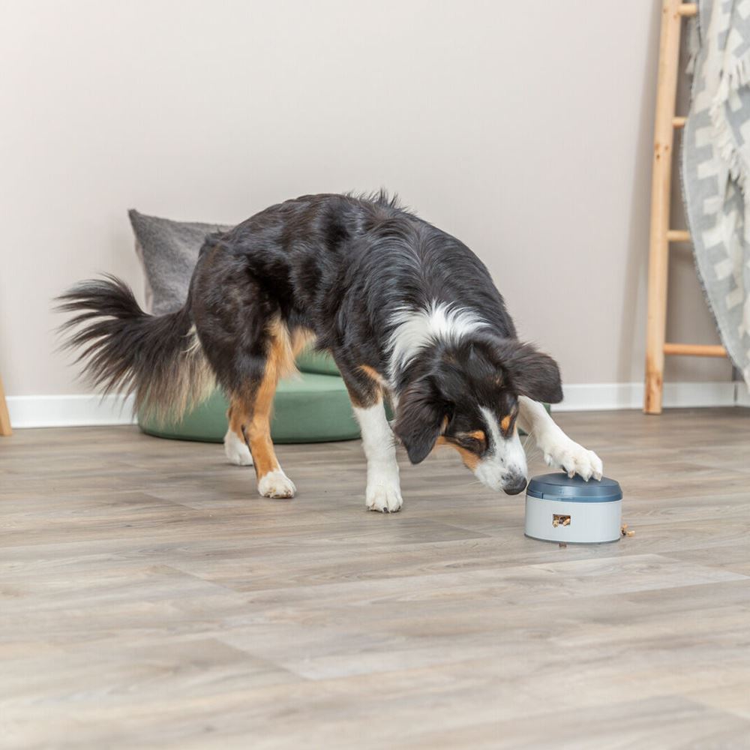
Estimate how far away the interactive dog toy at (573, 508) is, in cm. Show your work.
Endpoints: (525, 508), (622, 508)
True span ≈ 19.3 cm
Span in the image = 622 − 525 = 97 px
Focal length ≈ 1120 px
Depth = focal length × true span ÷ span in the image = 1120 × 19.3 ÷ 97 = 222.8 cm
